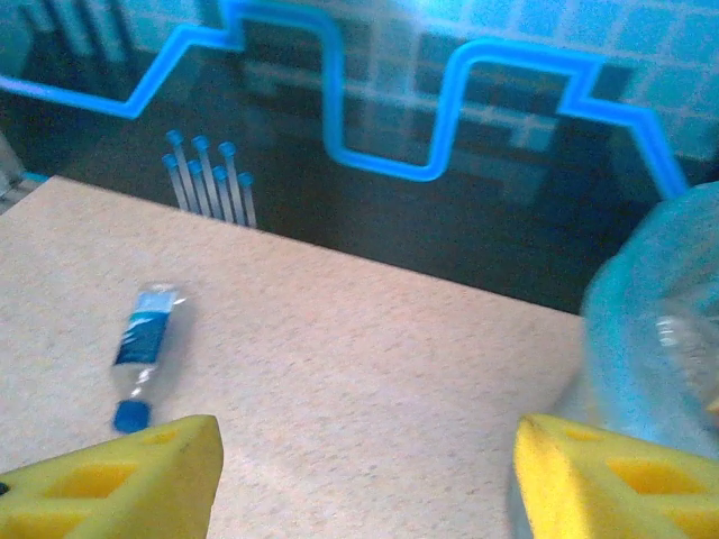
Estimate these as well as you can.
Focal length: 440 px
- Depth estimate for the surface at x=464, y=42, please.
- In this image, the depth of the surface at x=464, y=42 is roughly 366 millimeters.
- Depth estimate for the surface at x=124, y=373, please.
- In this image, the depth of the surface at x=124, y=373 is roughly 414 millimeters.
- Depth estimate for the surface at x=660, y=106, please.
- In this image, the depth of the surface at x=660, y=106 is roughly 352 millimeters.
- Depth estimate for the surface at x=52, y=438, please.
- In this image, the depth of the surface at x=52, y=438 is roughly 422 millimeters.
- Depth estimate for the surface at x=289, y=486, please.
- In this image, the depth of the surface at x=289, y=486 is roughly 403 millimeters.
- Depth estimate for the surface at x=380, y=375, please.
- In this image, the depth of the surface at x=380, y=375 is roughly 481 millimeters.
